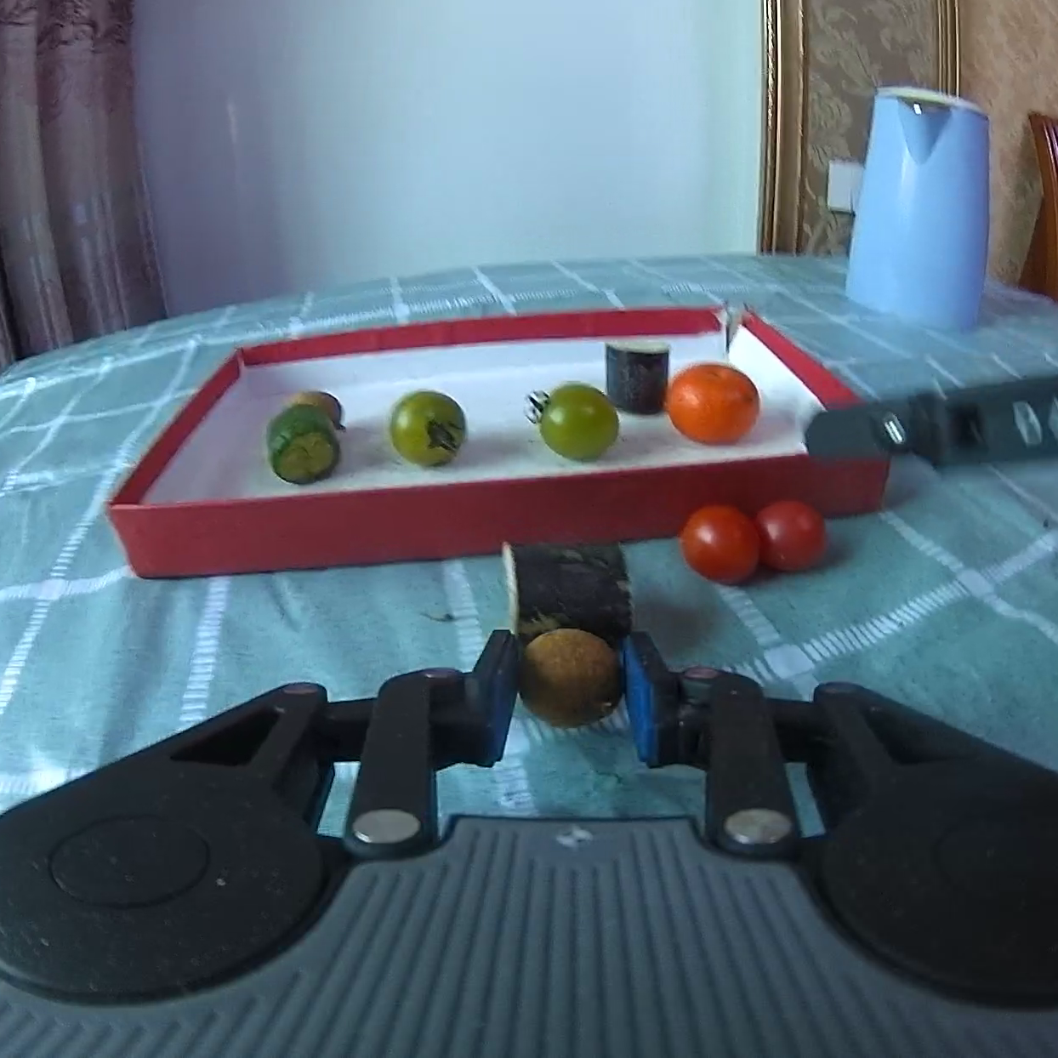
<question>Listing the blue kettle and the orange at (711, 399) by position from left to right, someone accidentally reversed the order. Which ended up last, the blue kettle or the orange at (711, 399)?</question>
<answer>the orange</answer>
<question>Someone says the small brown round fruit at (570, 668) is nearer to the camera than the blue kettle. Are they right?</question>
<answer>yes</answer>
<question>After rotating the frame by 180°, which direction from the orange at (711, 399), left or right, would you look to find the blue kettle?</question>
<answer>left</answer>
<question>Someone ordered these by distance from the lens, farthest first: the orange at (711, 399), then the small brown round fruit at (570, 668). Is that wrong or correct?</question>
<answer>correct</answer>
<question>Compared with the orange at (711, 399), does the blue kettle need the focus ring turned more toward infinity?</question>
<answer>yes</answer>
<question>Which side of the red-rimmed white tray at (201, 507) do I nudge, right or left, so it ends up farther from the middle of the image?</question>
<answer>right</answer>
